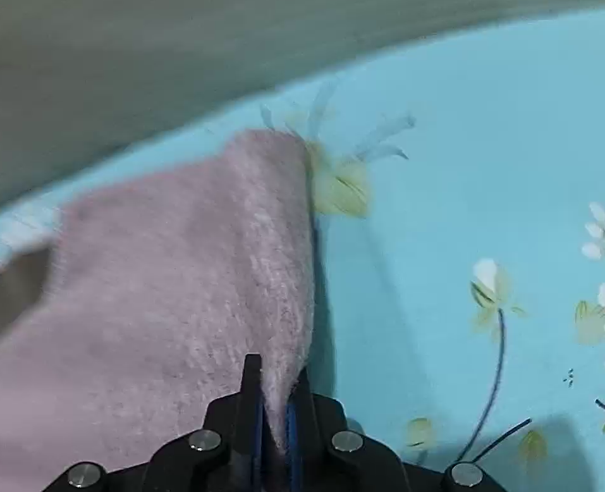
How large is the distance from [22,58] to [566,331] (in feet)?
0.950

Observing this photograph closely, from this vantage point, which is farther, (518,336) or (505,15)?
(505,15)

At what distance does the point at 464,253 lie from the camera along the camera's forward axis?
0.413ft

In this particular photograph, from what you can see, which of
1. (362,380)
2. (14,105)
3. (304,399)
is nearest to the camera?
(304,399)

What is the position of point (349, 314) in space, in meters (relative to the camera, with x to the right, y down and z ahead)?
(0.016, 0.023, 0.132)

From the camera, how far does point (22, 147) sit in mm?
221

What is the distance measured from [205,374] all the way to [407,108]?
138 mm

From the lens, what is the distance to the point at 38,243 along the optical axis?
0.228 metres

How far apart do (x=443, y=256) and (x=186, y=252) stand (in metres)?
0.110

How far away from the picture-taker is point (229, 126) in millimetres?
202

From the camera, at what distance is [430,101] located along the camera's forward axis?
0.513ft

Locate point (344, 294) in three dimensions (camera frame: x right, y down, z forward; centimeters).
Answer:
(1.5, 1.7, 13.7)

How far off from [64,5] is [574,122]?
0.245 m

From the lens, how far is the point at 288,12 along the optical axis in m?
0.171

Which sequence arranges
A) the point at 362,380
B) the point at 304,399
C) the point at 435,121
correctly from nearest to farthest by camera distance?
the point at 304,399
the point at 362,380
the point at 435,121

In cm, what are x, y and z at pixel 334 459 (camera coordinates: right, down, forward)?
(0.7, 4.5, 7.4)

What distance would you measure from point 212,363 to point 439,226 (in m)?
0.097

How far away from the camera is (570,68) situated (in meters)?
0.132

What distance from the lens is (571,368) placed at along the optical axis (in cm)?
9.7

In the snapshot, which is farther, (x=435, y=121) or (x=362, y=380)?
(x=435, y=121)

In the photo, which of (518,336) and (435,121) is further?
(435,121)

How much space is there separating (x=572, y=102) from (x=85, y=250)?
0.257 m

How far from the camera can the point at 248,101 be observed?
0.205m
